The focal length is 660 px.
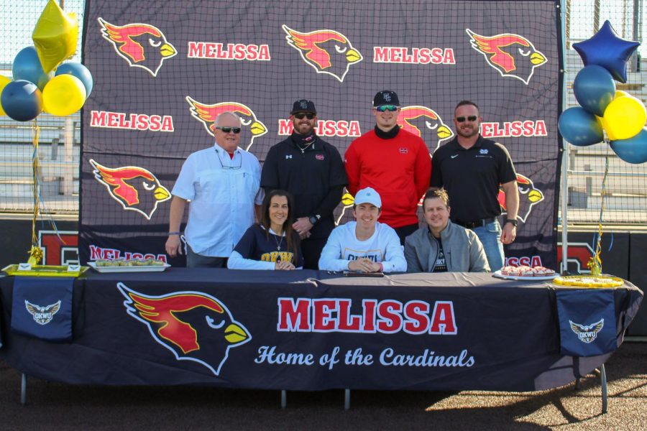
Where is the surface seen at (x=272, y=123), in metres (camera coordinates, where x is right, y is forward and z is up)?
(-0.44, 5.66, 0.78)

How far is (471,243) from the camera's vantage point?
4.22 m

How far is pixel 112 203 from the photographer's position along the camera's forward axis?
5621 mm

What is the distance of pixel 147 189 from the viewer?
222 inches

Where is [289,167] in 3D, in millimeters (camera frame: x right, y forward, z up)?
(-237, 4590, 336)

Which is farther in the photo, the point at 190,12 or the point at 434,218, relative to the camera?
the point at 190,12

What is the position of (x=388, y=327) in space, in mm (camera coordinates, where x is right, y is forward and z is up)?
(349, 3557, -600)

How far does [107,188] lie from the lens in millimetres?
5617

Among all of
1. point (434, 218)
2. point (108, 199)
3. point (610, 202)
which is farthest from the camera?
point (610, 202)

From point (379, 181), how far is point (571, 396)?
6.05 feet

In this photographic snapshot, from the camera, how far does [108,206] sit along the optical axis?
5.62 m

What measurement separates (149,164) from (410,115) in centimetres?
228

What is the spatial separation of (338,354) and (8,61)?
5.06 metres

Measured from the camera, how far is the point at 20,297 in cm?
357

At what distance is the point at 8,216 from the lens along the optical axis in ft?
19.1

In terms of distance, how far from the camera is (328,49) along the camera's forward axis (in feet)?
18.6

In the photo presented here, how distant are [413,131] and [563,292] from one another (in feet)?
8.22

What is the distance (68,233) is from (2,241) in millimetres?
541

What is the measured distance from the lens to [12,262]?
5.71 m

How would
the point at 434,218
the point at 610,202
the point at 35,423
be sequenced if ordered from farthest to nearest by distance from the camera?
the point at 610,202
the point at 434,218
the point at 35,423

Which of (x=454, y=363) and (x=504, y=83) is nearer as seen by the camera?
(x=454, y=363)

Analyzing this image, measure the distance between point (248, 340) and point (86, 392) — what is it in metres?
1.14

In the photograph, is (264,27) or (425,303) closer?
(425,303)
